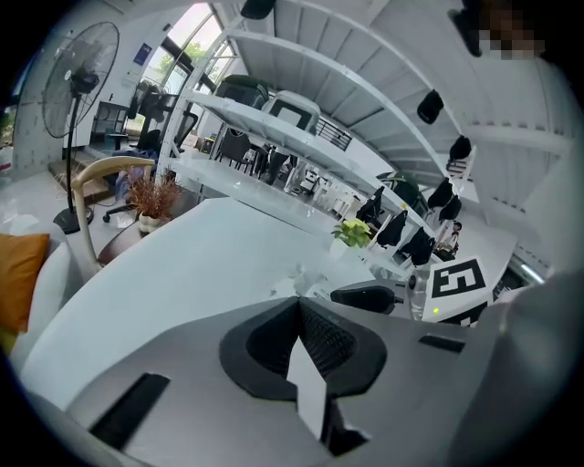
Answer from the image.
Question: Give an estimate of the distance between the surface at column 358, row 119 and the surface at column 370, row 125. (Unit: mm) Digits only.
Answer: 99

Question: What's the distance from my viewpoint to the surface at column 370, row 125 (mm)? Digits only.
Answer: 777

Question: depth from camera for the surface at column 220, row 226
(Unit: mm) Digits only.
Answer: 307

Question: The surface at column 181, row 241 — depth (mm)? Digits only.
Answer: 204

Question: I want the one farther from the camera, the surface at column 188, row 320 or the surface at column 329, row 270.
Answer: surface at column 329, row 270

